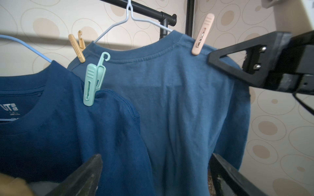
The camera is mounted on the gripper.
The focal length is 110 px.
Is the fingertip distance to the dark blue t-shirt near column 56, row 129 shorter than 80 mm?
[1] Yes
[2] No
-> [2]
